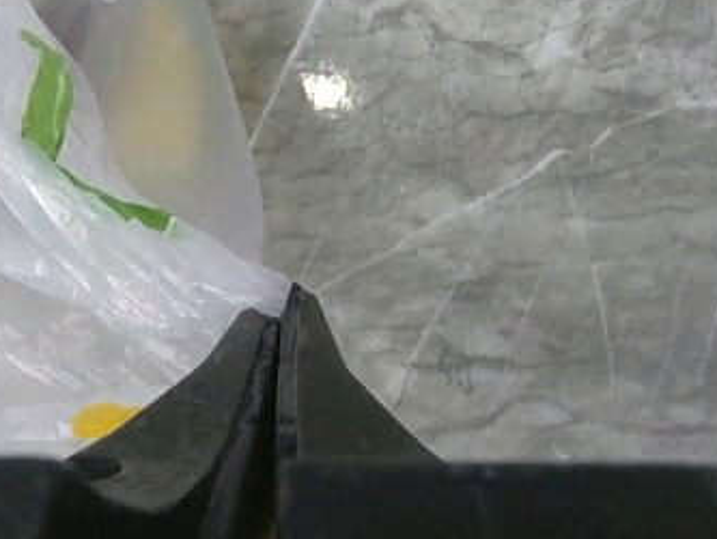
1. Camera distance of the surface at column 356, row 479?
3.5 cm
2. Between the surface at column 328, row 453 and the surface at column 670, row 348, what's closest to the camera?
the surface at column 328, row 453
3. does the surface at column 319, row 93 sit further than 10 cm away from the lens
yes
